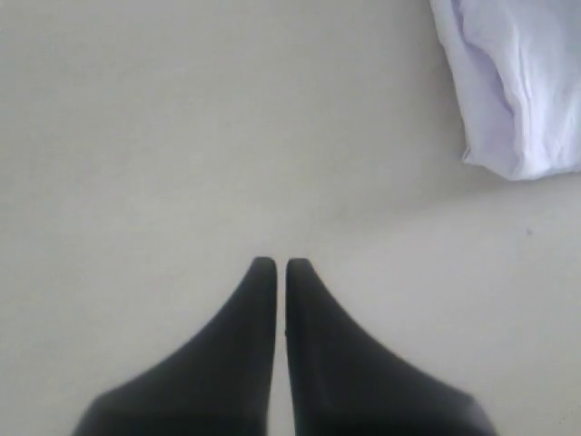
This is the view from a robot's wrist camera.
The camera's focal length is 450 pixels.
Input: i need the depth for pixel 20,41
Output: 9.7 inches
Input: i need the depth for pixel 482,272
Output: 11.2 inches
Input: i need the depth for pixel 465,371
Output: 10.7 inches
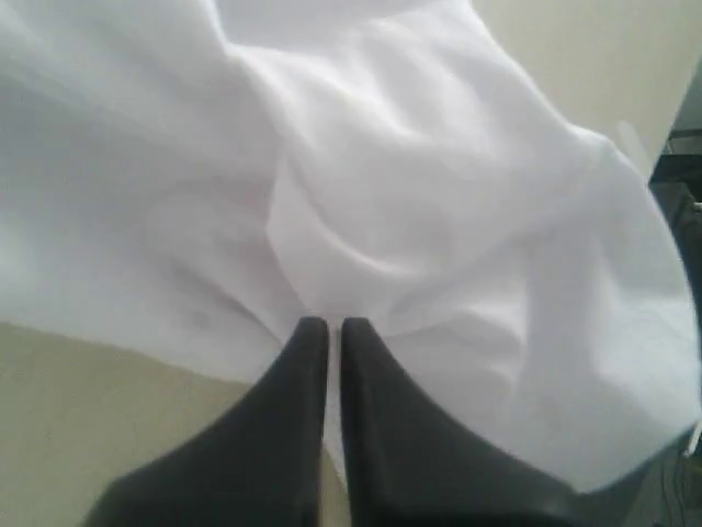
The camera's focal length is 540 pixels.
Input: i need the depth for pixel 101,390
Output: 6.0 inches
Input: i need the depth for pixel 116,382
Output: 6.1 inches
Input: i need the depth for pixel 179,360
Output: 6.6 inches
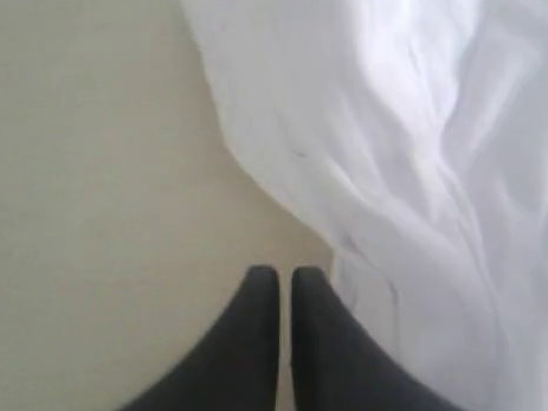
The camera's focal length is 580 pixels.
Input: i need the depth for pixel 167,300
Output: 8.6 inches
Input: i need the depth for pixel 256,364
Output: 3.4 inches
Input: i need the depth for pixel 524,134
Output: 9.1 inches
